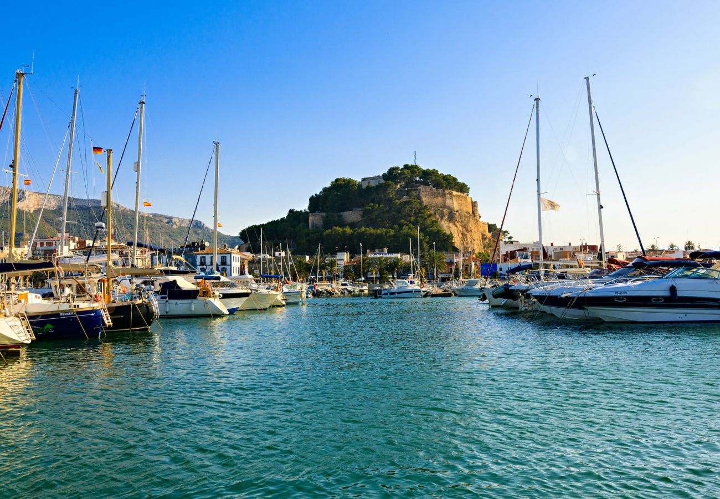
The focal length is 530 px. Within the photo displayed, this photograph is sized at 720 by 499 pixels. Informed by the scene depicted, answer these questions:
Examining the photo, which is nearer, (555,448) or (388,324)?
(555,448)

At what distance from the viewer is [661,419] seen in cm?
995

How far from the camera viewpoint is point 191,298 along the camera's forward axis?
116 ft

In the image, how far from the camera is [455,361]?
17500mm

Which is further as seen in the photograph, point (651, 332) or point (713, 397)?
point (651, 332)

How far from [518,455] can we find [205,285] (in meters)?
31.7

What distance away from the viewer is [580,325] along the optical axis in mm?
27203

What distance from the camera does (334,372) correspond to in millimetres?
15898

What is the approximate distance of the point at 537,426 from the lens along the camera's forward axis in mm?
9805

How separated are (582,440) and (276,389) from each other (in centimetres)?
747

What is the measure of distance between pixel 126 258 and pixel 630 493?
5050 cm

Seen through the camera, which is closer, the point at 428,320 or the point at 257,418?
the point at 257,418

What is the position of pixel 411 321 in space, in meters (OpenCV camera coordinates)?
(3.46, 4.80, 35.72)

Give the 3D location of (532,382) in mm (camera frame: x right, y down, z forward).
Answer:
(4415, 3395, 13672)

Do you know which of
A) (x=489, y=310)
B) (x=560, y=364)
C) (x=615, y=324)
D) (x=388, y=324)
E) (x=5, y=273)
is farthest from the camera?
(x=489, y=310)

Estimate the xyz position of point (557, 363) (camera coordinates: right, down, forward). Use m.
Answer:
(6.02, 3.47, 16.30)

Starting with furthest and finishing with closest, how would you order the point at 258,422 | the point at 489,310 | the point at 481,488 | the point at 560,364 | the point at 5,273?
the point at 489,310 > the point at 5,273 > the point at 560,364 > the point at 258,422 > the point at 481,488

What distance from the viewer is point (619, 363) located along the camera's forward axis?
15.9 metres

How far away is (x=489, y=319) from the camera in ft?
110

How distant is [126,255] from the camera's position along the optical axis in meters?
48.2

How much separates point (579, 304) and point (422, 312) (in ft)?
58.1

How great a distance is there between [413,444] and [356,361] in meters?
9.06

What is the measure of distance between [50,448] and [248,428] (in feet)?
10.9
